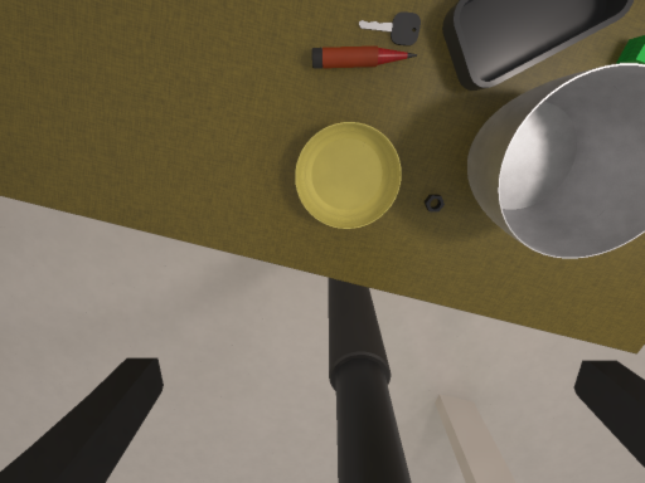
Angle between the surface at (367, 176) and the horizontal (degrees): 0
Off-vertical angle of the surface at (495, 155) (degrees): 1
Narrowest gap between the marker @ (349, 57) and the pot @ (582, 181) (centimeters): 9.7
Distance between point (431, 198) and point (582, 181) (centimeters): 16.1
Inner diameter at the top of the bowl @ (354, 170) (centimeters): 11.3
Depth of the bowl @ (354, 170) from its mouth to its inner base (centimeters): 2.3
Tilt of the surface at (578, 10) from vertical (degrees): 90
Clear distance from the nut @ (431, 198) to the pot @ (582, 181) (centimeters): 3.2
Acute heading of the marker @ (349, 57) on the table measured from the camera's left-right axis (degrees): 1
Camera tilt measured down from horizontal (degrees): 69
